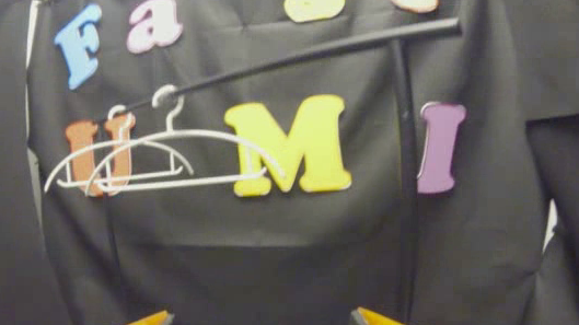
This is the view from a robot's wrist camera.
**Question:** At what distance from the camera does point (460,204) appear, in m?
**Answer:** 0.974 m

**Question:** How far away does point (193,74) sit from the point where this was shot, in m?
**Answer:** 1.109 m

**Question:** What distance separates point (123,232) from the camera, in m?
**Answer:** 1.122 m

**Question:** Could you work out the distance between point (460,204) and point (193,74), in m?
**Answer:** 0.976 m

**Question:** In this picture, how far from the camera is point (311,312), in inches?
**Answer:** 42.4 in

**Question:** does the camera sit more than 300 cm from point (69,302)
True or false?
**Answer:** False

